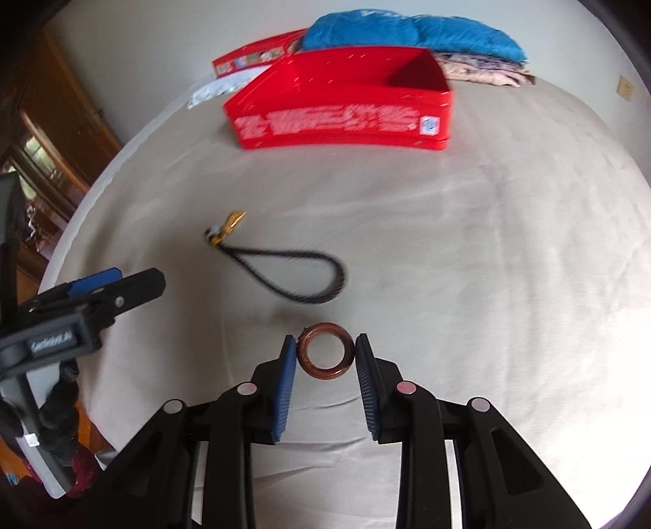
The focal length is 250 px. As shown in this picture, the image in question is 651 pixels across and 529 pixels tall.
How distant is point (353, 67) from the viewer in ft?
1.030

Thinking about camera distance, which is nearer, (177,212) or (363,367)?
(363,367)

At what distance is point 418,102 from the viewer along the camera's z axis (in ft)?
0.572

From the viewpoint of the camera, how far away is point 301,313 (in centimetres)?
16.3

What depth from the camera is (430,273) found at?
6.20 inches

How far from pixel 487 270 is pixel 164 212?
1.105 ft

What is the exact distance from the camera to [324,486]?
0.358ft

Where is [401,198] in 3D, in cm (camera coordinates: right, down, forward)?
(6.2, -6.5, 19.1)

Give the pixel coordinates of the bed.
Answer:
[488,244]

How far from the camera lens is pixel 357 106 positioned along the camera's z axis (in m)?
0.196

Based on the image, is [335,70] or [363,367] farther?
[335,70]

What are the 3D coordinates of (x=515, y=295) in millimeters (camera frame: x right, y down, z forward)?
(132, 12, 137)

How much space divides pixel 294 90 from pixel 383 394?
0.468m

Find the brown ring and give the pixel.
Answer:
(325, 357)

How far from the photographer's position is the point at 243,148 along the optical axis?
272mm

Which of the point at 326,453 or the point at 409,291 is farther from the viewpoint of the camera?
the point at 409,291

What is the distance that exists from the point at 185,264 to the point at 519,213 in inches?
11.91

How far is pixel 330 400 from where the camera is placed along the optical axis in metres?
0.134

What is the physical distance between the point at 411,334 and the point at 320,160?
0.185 metres

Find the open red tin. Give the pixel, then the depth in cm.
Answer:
[342, 118], 21.1 cm
